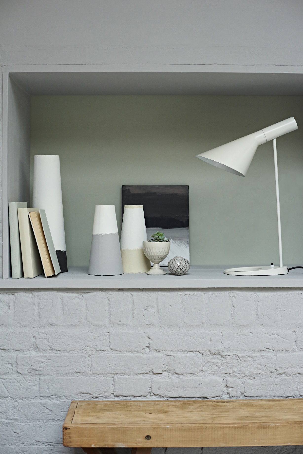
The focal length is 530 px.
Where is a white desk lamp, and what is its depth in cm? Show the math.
Location: (240, 165)
Edges: (250, 134), (259, 274)
Size in the image = sqrt((259 - 250)**2 + (274 - 134)**2) = 140 px
Physical size ~ 46.3 cm
Depth = focal length * physical size / size in the image = 530 * 46.3 / 140 = 175.3 cm
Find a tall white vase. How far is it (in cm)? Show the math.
Location: (51, 200)
Edges: (42, 155), (63, 271)
Size in the image = sqrt((63 - 42)**2 + (271 - 155)**2) = 118 px
Physical size ~ 41.4 cm
Depth = focal length * physical size / size in the image = 530 * 41.4 / 118 = 185.9 cm
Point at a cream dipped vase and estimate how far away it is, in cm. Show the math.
Location: (105, 243)
Edges: (104, 204), (105, 275)
Size in the image = sqrt((105 - 104)**2 + (275 - 204)**2) = 71 px
Physical size ~ 24.0 cm
Depth = focal length * physical size / size in the image = 530 * 24.0 / 71 = 179.2 cm
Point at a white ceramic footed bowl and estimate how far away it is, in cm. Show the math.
Location: (156, 255)
Edges: (156, 241), (156, 274)
Size in the image = 274 - 241 = 33 px
Physical size ~ 11.3 cm
Depth = focal length * physical size / size in the image = 530 * 11.3 / 33 = 181.5 cm
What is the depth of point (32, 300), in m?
1.72
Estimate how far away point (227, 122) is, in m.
2.03
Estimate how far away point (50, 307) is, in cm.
171.6
